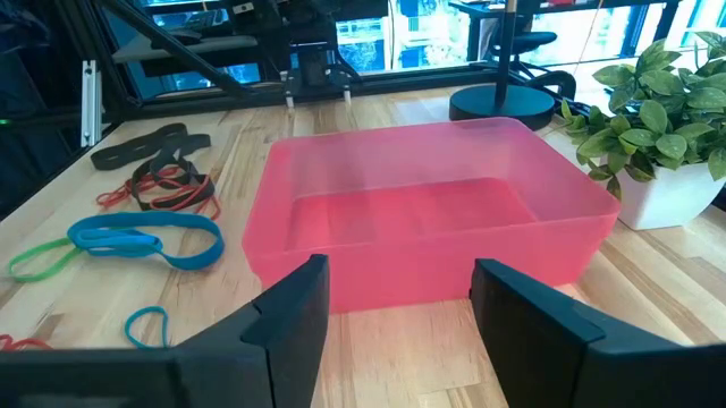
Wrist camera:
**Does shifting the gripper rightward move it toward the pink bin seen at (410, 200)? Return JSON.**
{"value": true}

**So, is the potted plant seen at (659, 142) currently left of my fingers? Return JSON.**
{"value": false}

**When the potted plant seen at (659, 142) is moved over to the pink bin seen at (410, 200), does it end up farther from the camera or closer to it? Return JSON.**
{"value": "farther"}

